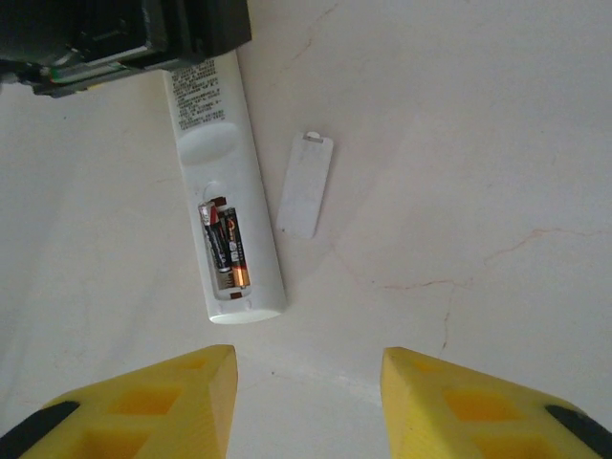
**Question:** I need the length of the small white battery cover at (306, 184).
A. 6.2 centimetres B. 3.3 centimetres
**Answer:** A.

**Question:** For a two-finger grasp, how wide is the small white battery cover at (306, 184)?
A. 12.5 centimetres B. 2.5 centimetres C. 4.2 centimetres D. 7.3 centimetres
**Answer:** B.

**Question:** What depth would a depth sensor at the camera report for the small white battery cover at (306, 184)?
A. 41.5 centimetres B. 11.5 centimetres C. 21.8 centimetres
**Answer:** C.

